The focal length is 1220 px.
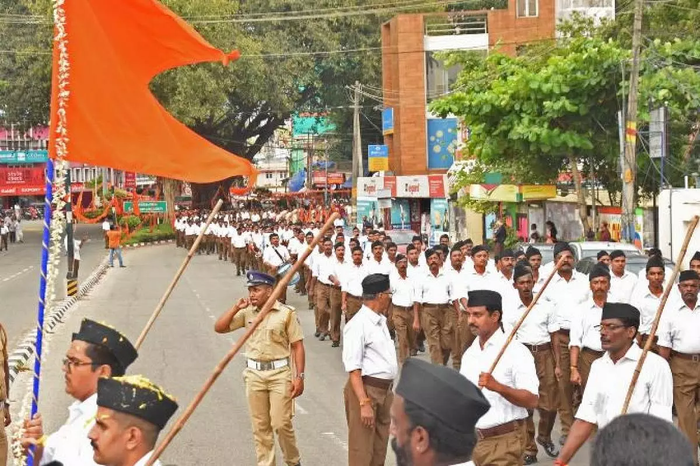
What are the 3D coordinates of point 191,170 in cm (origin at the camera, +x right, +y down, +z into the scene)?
(-97, -38, 748)

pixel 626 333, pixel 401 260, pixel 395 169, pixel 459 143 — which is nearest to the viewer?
pixel 626 333

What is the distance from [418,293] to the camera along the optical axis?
1689 centimetres

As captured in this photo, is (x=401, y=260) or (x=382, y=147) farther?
(x=382, y=147)

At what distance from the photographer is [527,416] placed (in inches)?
307

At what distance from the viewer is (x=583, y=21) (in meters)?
31.7

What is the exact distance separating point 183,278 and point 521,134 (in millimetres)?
13731

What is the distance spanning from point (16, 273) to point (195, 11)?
1698 cm

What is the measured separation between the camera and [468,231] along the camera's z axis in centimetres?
4566

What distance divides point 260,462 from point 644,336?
4.12m

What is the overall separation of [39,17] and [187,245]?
12.7 metres

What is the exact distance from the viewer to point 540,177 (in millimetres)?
29406

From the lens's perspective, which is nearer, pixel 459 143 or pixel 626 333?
pixel 626 333

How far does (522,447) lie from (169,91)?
154 feet

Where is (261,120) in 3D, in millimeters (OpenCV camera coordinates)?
(-5096, -6509, 70375)

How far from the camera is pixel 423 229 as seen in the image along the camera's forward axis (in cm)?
4922

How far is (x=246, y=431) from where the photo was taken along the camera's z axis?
12180mm

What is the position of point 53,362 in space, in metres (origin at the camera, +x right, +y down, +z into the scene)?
(-4.36, 1.91, 17.95)

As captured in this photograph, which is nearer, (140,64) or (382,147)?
(140,64)

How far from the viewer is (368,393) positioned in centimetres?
907

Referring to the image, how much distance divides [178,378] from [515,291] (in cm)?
469

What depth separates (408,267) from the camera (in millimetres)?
17672

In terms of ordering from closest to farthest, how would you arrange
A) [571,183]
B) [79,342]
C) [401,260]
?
[79,342] → [401,260] → [571,183]
